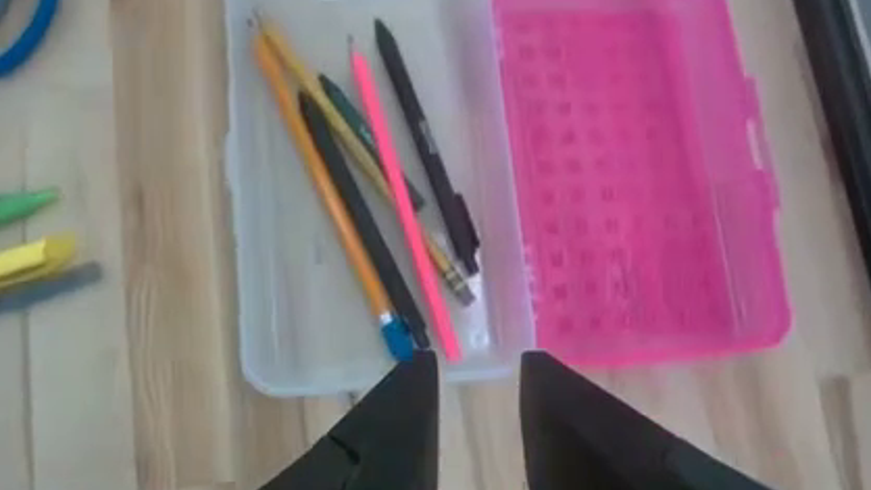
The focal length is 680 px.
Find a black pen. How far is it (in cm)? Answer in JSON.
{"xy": [461, 232], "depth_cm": 33.9}
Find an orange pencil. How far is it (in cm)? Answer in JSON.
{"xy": [392, 326], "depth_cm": 32.5}
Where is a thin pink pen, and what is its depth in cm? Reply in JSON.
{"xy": [442, 326], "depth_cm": 33.1}
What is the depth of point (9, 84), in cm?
33.5
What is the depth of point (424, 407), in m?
0.084
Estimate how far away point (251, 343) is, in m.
0.304
